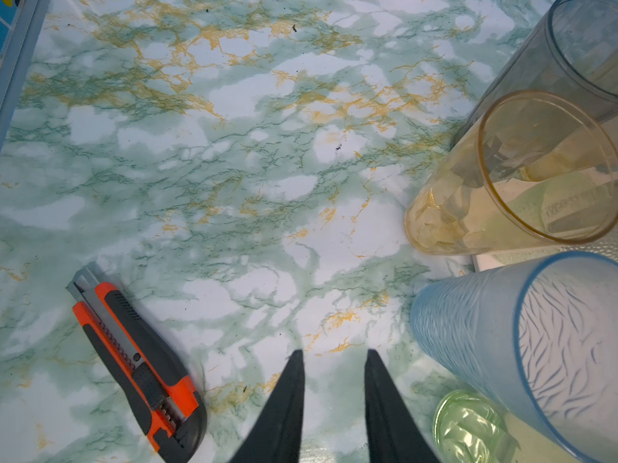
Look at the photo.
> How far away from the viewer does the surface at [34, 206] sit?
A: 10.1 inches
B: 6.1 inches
A
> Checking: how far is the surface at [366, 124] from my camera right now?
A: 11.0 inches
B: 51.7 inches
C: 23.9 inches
A
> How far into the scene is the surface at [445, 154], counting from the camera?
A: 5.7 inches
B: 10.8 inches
B
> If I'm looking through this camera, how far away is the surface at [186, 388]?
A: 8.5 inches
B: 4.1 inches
A
